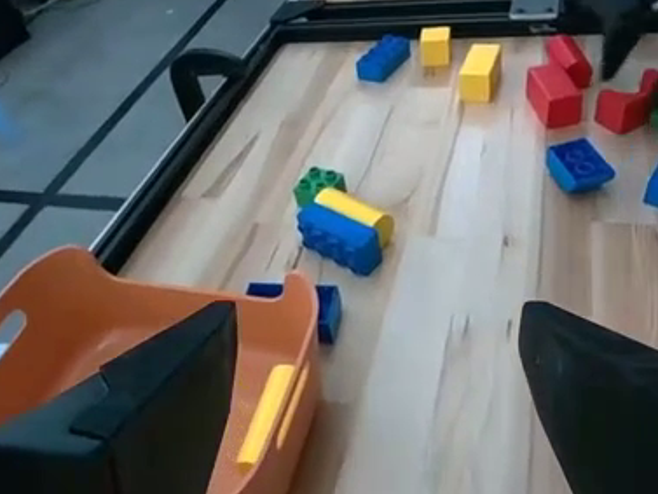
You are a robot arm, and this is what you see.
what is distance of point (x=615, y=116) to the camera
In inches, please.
Around 18.5 inches.
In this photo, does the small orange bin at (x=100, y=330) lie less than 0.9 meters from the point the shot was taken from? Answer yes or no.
Yes.
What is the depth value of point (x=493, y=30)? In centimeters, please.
Around 63.0 centimeters.
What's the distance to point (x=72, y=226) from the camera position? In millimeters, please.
Around 1953 millimeters.
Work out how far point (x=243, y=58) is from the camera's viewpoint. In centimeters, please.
Around 65.9 centimeters.
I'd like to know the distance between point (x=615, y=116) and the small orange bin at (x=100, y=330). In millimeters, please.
Around 442 millimeters.
